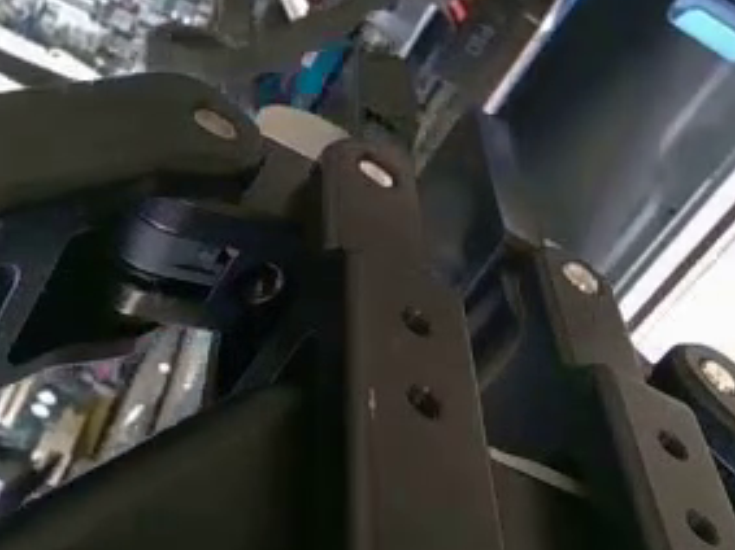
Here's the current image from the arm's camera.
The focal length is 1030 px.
The estimated depth of pixel (222,291) from the camera is 11.0 cm.
The estimated depth of pixel (715,356) from the camera is 12.0 cm.
The estimated depth of pixel (494,312) from the camera is 12.5 cm.
